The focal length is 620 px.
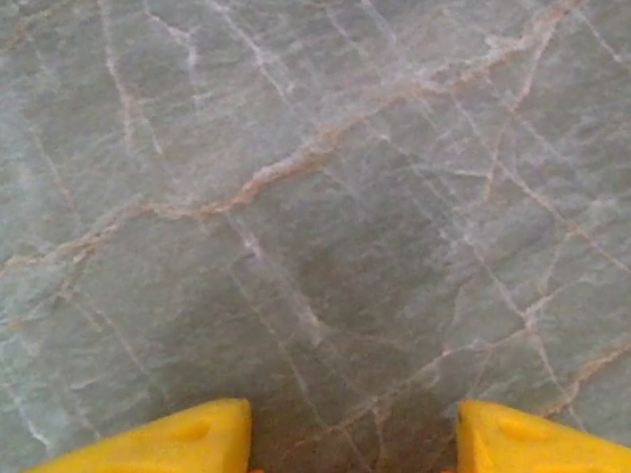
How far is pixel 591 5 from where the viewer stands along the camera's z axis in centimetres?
9.2

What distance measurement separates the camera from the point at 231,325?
0.097m

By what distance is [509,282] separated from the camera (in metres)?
0.094

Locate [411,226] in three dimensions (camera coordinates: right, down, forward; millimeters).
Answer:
(15, -2, 95)

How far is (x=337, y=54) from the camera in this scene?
3.74 inches

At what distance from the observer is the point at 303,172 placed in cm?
9.6

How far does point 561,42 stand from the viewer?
0.093 m

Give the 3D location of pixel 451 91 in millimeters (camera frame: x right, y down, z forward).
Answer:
(21, -22, 94)

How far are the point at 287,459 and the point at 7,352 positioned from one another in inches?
1.81

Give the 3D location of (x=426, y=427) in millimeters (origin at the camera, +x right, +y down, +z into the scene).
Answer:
(17, 29, 96)

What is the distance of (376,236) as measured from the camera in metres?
0.095

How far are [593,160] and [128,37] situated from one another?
2.94 inches

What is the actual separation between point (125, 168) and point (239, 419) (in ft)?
0.137

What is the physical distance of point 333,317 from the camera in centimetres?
9.6

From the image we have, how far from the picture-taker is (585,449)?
0.074 meters

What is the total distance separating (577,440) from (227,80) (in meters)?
0.070

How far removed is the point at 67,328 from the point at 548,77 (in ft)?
0.275

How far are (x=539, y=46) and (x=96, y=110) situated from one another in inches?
2.74
